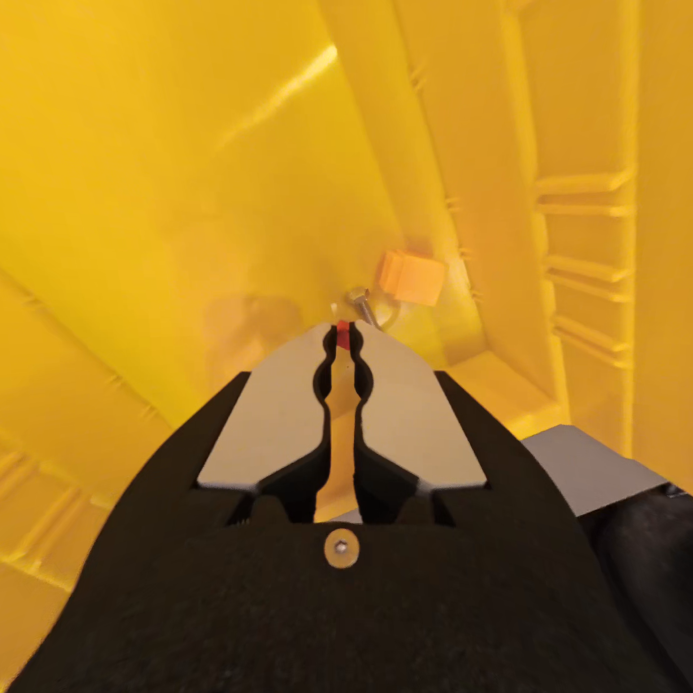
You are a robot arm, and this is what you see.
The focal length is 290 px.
For this image, determine the depth of point 184,428. [cm]

~7.5 cm

For this image, determine the depth of point 3,317. [cm]

~11.5 cm

For this image, determine the depth of point 69,49. [cm]

~9.7 cm

For this image, determine the depth of point 469,356. [cm]

~17.0 cm

For this image, determine the depth of point 588,444. [cm]

~22.3 cm

For this image, determine the depth of point 424,292. [cm]

~13.0 cm

What's the depth to point 68,72 in cm?

~9.9 cm

